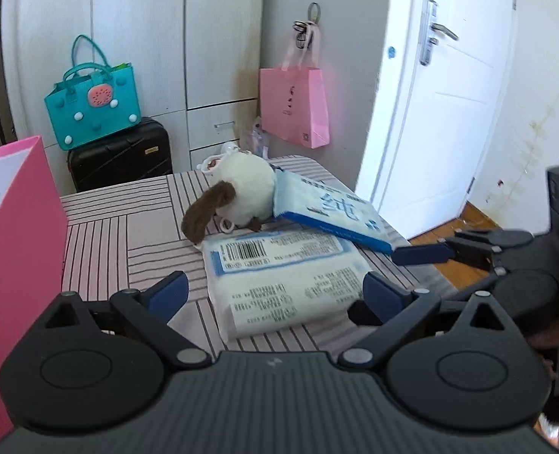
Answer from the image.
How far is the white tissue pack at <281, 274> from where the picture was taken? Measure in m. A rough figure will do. About 0.22 m from the camera.
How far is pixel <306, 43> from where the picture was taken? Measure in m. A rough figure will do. About 0.78 m from the camera.
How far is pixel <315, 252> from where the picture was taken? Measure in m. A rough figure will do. About 0.24 m from the camera.
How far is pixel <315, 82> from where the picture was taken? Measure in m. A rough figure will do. About 0.78 m from the camera.
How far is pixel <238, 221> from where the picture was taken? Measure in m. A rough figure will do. About 0.27 m from the camera.
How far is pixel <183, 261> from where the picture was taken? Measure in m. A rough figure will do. About 0.25 m from the camera.
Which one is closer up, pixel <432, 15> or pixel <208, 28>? Pixel <432, 15>, it seems.
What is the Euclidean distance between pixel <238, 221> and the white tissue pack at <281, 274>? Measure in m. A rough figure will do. That's roughly 0.08 m.
